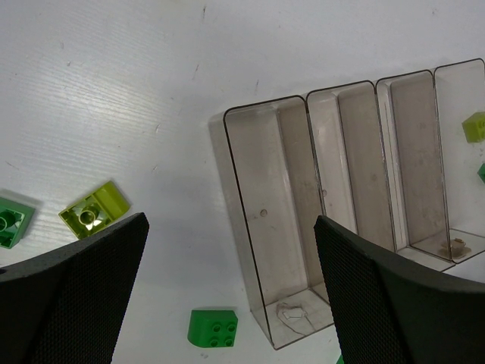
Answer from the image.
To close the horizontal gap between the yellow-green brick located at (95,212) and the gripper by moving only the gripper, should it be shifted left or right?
Left.
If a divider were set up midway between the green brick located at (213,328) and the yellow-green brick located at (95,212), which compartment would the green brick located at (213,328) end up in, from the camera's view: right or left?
Right.
